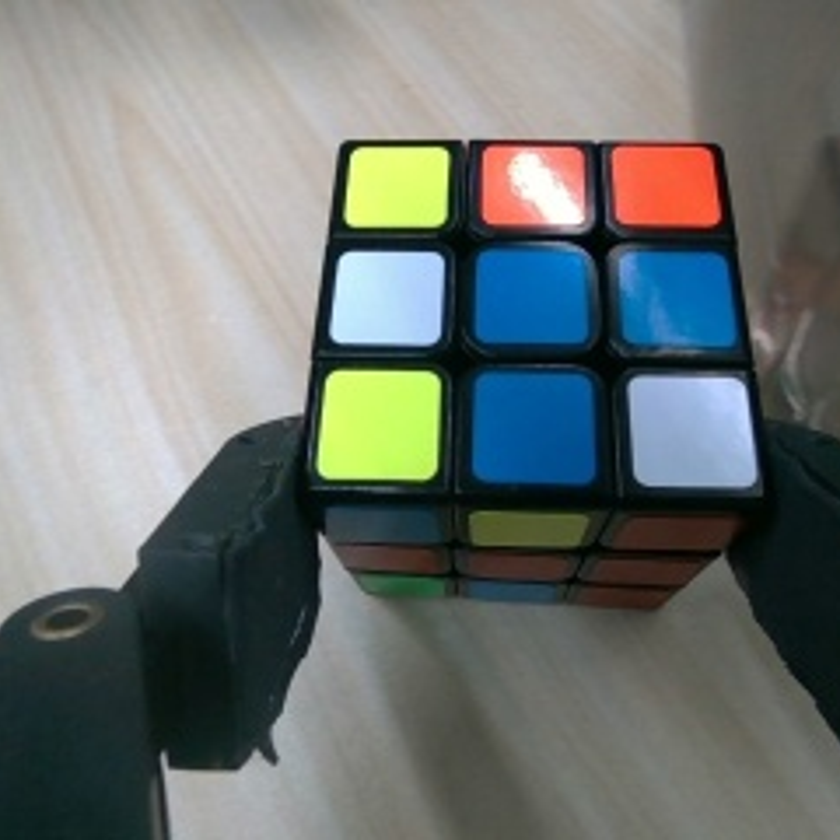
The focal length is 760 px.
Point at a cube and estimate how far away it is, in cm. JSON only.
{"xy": [530, 299], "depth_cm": 8.9}
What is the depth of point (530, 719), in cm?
13.0
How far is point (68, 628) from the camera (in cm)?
6.4
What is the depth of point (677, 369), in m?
0.085
